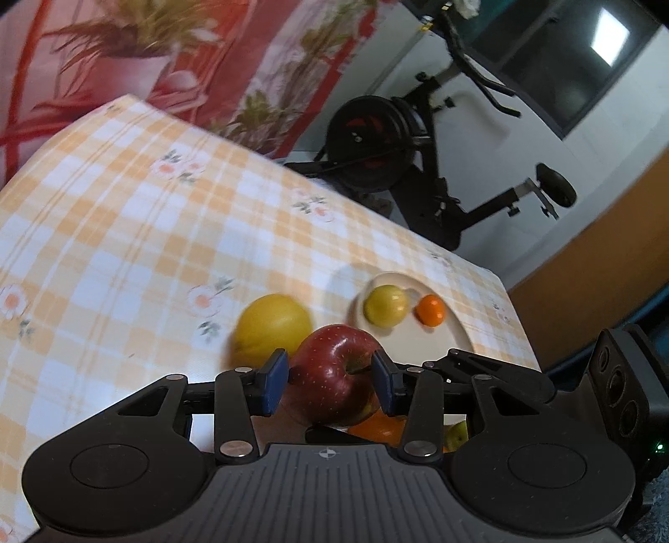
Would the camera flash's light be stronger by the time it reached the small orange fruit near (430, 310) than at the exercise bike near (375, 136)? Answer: Yes
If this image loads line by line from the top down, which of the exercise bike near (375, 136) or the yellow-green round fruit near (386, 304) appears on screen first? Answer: The exercise bike
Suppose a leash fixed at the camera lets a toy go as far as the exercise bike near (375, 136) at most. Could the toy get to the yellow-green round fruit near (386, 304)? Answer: Yes
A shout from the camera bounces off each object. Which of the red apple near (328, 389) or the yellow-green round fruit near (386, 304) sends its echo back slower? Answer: The yellow-green round fruit
